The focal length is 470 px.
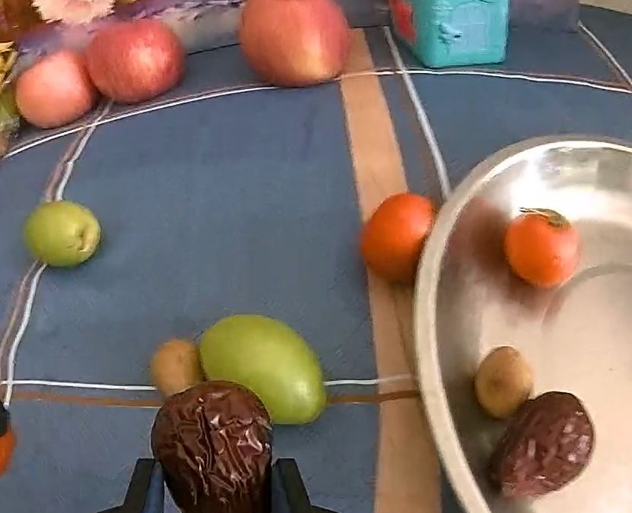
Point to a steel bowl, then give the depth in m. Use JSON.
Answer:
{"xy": [457, 226], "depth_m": 0.189}

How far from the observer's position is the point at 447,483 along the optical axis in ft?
0.507

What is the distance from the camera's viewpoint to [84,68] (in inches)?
12.98

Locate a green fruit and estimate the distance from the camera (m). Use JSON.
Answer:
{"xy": [267, 367], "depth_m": 0.161}

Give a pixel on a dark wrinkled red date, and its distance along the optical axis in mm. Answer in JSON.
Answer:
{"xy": [217, 470], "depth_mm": 101}

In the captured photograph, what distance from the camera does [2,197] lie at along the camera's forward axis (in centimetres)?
29.9

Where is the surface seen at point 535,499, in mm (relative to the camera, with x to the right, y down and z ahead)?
(87, 83, 144)

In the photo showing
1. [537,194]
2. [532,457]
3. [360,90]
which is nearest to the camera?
[532,457]

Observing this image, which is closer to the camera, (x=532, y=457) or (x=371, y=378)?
(x=532, y=457)

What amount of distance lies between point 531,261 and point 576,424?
0.073 metres

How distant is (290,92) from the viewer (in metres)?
0.305

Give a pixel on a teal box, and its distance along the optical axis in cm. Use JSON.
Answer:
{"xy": [447, 10], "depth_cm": 27.3}

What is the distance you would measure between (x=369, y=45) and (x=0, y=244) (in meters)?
0.310

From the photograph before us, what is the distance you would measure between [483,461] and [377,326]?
0.074 meters

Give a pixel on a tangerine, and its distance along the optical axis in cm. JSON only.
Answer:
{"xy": [542, 247], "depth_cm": 18.3}

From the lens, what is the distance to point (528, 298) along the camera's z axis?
19.6 cm

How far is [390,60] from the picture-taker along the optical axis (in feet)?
1.059

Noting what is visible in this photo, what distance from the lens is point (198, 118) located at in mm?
304

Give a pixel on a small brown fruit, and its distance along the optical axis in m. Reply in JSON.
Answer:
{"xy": [177, 365], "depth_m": 0.176}

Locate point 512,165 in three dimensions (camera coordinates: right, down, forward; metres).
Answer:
(0.093, -0.046, 0.205)

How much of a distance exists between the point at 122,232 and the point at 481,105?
232 mm

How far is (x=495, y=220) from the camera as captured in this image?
20.3 cm

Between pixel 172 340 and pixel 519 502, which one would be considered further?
pixel 172 340
